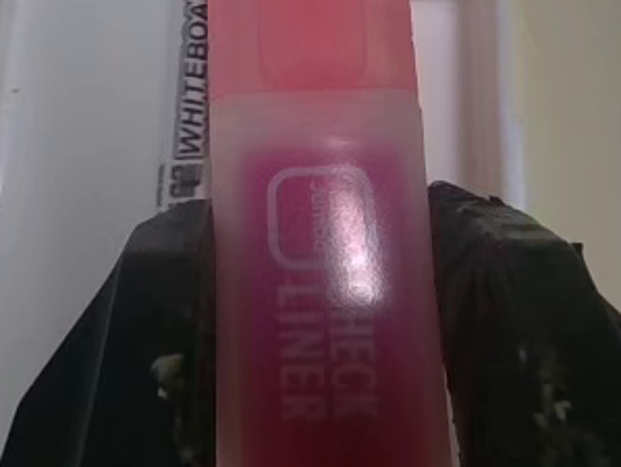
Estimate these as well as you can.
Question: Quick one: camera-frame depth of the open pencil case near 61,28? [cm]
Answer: 13

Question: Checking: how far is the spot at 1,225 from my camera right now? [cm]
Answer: 12

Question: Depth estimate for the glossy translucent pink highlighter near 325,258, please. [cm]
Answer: 8

